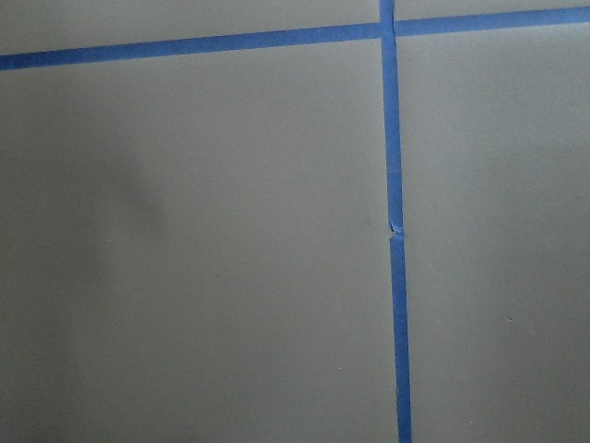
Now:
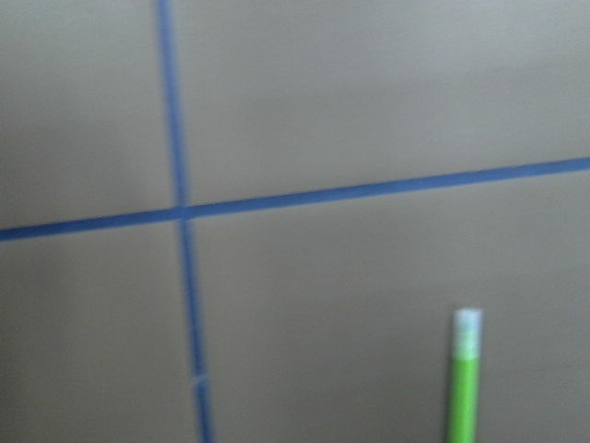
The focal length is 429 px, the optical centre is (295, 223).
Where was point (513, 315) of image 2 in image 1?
out of view
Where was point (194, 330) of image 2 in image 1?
[389, 176]
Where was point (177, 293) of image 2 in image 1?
[372, 130]
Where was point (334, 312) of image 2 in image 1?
[556, 163]
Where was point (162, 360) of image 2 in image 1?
[348, 209]
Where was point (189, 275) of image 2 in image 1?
[388, 109]
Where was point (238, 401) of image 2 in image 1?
[432, 262]
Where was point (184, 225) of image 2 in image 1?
[387, 47]
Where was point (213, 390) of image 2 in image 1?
[404, 248]
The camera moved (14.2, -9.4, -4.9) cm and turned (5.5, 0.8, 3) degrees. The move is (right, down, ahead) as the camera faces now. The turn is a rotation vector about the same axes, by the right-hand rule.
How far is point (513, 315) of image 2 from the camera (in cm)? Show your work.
Match in image 1: out of view, so can't triangulate
Depth by eye ~ 34.5 cm
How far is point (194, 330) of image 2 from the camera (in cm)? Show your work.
Match in image 1: (389, 176)
Lens distortion: small
Corrected for the turn = (389, 176) rotated by (-5.5, -0.8, -3) degrees = (381, 213)
Shift in x = 381 - 194 = 187 px
Pixels from centre = 381 - 295 = 86 px
Depth = (focal length * move right - pixels from centre * move ahead) / shift = (429 * 14.2 - 86 * (-4.9)) / 187 = (6091.8 - (-421.4)) / 187 = 6513.2 / 187 = 34.8 cm
